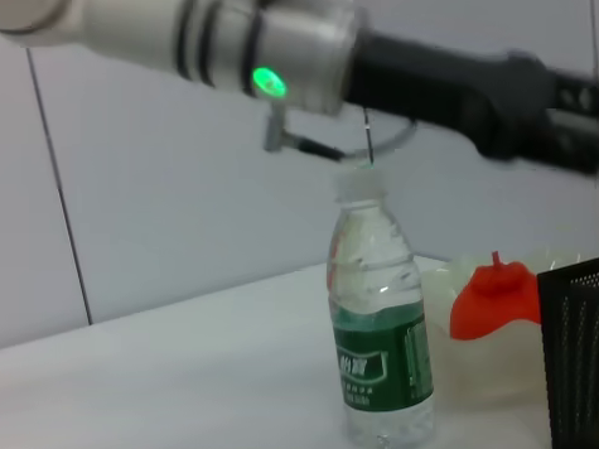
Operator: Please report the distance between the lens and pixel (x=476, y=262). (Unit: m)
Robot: 0.682
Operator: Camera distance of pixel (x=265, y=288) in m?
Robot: 0.944
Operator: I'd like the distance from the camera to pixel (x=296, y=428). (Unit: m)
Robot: 0.532
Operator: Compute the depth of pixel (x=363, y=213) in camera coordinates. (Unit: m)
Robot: 0.458
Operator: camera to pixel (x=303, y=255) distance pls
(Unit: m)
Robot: 1.019
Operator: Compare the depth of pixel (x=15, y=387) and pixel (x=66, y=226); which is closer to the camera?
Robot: pixel (x=15, y=387)
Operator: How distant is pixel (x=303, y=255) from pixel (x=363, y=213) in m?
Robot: 0.564
